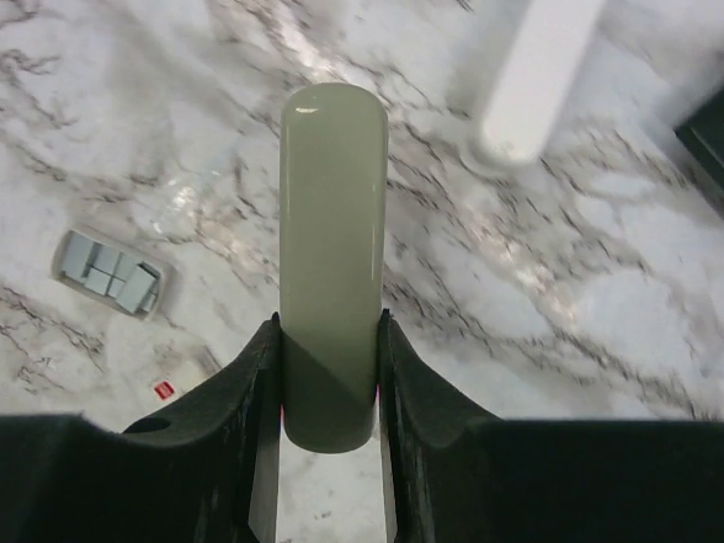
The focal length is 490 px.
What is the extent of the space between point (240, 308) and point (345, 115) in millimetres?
159

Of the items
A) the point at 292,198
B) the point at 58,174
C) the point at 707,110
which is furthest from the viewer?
the point at 58,174

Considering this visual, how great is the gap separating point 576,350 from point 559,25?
152mm

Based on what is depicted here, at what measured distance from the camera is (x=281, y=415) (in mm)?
110

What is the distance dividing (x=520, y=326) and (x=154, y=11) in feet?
0.792

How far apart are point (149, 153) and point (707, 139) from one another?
261 mm

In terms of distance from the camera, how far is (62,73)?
0.796 feet

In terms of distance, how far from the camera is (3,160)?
253mm

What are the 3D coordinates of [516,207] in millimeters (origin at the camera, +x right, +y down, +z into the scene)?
(76, -31, 237)

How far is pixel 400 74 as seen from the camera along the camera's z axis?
0.757 ft

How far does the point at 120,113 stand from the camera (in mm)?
244

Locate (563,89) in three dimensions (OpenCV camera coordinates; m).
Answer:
(0.076, -0.069, 0.183)

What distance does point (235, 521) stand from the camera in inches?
2.75

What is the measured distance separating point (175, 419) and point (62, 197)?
230 millimetres

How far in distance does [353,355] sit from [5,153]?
0.239 meters

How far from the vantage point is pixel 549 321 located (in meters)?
0.245

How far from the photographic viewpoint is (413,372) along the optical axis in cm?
9.9

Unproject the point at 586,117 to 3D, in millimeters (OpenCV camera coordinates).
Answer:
(106, -73, 228)

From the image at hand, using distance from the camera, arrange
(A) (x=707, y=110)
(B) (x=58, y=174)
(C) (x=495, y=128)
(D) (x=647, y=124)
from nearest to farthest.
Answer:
(C) (x=495, y=128), (A) (x=707, y=110), (D) (x=647, y=124), (B) (x=58, y=174)

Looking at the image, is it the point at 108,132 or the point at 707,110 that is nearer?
the point at 707,110

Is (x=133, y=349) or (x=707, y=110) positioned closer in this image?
(x=707, y=110)

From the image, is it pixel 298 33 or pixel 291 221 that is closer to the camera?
pixel 291 221

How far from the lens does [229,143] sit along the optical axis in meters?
0.242
